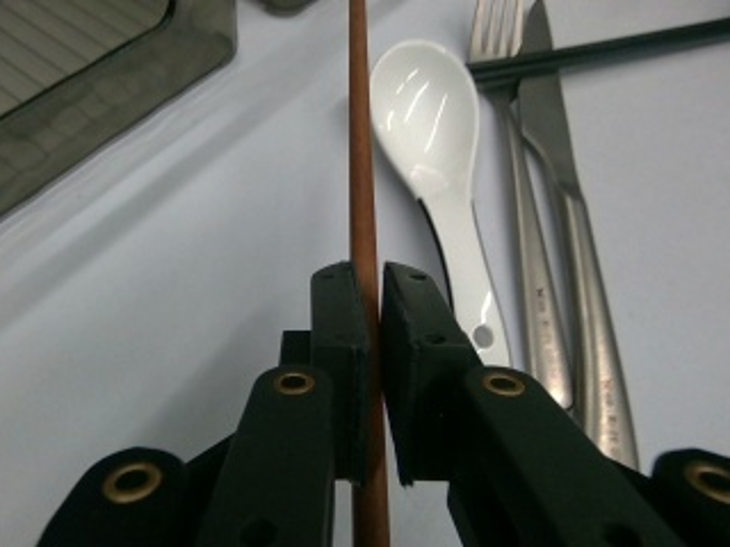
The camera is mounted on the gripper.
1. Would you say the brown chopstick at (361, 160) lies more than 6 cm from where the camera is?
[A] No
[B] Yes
B
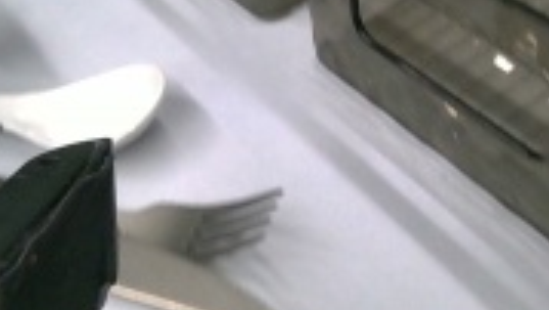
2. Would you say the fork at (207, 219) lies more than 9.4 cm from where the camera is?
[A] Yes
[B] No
A
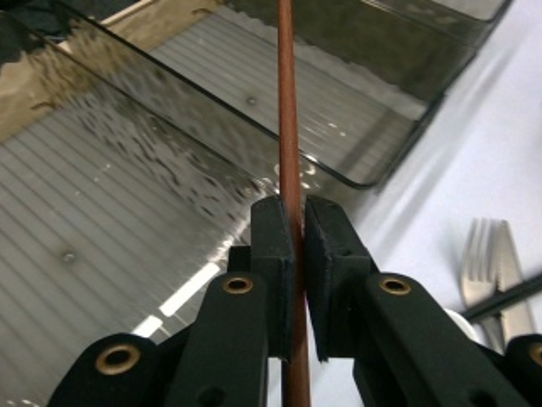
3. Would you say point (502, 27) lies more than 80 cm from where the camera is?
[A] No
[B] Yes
A
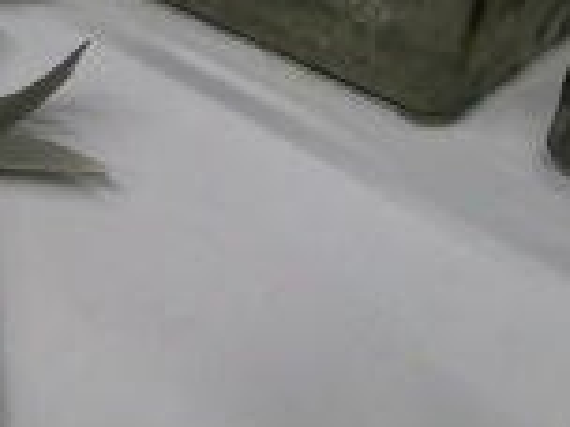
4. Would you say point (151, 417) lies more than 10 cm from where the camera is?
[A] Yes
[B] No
A
